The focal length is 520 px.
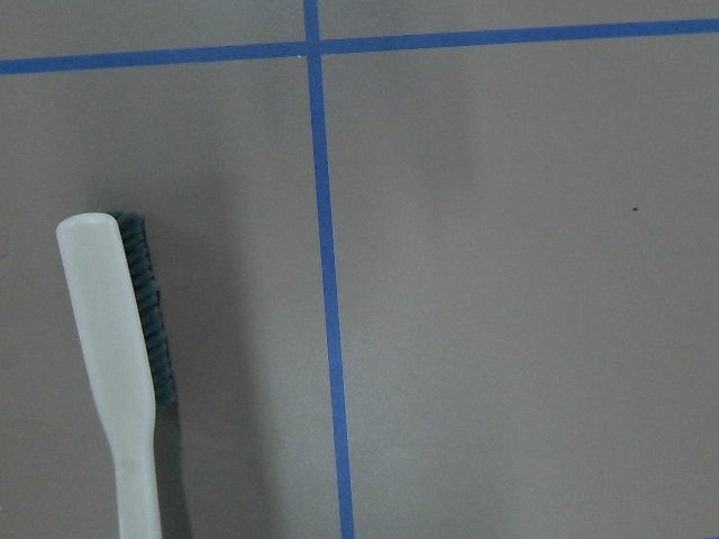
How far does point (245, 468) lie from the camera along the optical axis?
15.27 inches

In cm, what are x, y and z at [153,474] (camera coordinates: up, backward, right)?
(-13.5, -33.9, -13.6)

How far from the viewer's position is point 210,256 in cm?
37.6

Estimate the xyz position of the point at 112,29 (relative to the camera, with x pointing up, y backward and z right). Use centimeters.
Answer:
(16.7, -36.2, -17.3)

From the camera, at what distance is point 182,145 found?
370mm

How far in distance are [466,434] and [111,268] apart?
0.900 ft

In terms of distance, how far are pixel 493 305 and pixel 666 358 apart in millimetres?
139

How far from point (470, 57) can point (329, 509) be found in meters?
0.35

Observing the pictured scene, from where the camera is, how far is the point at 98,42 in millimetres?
363

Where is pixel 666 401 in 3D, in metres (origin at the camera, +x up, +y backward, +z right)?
(-0.102, -0.394, 0.232)

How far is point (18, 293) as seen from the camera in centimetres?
37.4

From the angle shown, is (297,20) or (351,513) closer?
(297,20)

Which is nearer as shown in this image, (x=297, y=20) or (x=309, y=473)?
(x=297, y=20)

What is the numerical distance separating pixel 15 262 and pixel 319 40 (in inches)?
10.60

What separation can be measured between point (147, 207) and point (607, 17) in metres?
0.36

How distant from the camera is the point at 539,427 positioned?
39.2 centimetres

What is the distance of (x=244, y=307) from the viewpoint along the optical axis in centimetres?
37.9

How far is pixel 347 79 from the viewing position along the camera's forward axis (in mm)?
370

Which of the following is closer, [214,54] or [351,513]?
[214,54]

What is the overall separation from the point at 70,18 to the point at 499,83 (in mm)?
305

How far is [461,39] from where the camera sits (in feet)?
1.21
